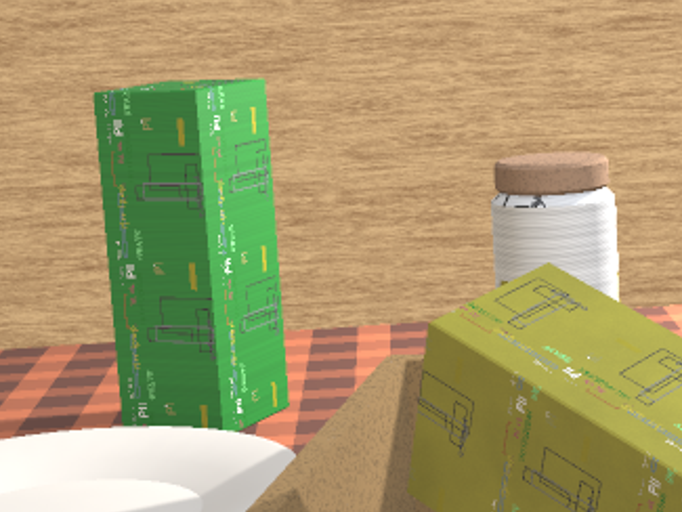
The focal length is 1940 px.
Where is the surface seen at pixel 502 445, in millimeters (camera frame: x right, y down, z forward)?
(57, 67, 686)

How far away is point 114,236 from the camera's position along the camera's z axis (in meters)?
1.055

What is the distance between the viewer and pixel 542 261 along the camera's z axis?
3.060ft

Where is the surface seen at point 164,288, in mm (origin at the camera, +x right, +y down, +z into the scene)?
(-94, 17, 1046)

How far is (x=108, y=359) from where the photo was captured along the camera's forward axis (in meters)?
1.280

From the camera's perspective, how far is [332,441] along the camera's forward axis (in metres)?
0.720

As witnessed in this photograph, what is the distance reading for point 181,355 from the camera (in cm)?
104.8

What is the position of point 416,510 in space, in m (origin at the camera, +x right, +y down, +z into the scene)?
(0.034, 0.114, 0.865)

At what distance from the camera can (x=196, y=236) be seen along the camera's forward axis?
1.031 m

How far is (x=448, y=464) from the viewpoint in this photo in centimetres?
71.1

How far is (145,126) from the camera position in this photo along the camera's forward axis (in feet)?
3.392

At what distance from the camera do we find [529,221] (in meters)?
0.932
